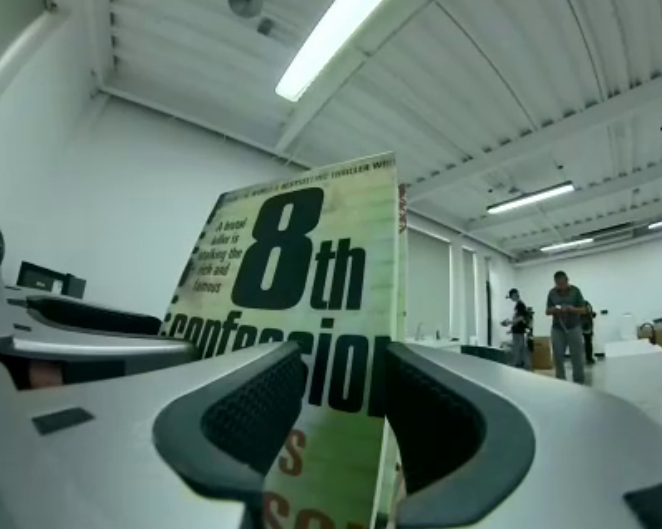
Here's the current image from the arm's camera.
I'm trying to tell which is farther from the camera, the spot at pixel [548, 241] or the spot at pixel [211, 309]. the spot at pixel [548, 241]
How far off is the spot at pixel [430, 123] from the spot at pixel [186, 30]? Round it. 2.3 m
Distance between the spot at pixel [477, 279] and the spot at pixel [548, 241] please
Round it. 1.9 m
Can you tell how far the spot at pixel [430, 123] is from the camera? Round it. 2.1 m
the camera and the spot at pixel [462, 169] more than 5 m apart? no
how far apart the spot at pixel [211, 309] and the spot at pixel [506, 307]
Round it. 6.7 m
